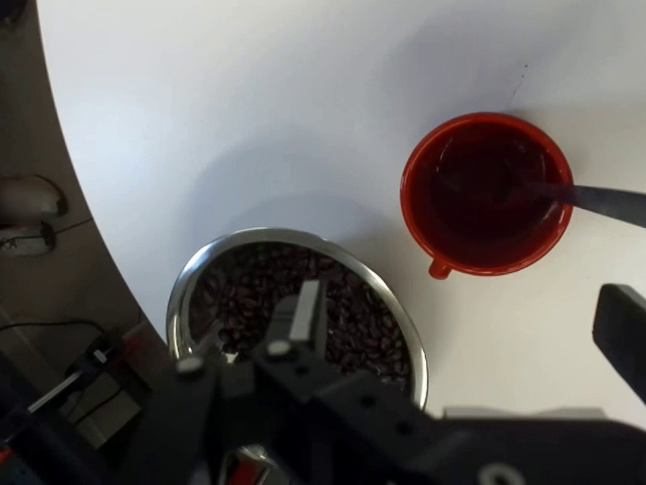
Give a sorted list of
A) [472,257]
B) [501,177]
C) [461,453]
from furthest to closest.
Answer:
1. [501,177]
2. [472,257]
3. [461,453]

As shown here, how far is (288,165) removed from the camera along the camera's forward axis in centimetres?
39.5

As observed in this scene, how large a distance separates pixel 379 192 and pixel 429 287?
0.085 m

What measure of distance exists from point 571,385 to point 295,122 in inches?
11.69

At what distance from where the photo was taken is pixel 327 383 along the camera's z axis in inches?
3.93

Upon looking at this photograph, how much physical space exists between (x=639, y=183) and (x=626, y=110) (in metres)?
0.049

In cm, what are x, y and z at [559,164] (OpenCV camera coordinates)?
(12.5, -4.1, 25.2)

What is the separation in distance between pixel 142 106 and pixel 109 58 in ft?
0.154

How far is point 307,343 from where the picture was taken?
0.390 ft

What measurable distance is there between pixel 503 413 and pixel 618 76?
27.0 cm

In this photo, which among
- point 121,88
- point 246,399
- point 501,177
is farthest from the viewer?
point 121,88

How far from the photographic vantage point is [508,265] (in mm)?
271

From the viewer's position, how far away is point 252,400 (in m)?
0.111

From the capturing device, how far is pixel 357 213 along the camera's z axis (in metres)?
0.386

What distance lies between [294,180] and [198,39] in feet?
0.427

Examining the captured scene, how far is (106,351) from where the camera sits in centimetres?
49.1

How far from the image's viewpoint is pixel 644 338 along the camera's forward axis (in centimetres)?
12.8

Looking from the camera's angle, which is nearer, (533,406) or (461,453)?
(461,453)

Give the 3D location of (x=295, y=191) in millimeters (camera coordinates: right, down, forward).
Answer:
(-22, -41, 400)

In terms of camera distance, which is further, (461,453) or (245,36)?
(245,36)

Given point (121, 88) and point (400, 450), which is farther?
point (121, 88)

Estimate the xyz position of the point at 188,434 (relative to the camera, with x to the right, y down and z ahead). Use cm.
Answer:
(-2.3, 3.4, 8.8)

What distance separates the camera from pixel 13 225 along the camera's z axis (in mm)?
1595
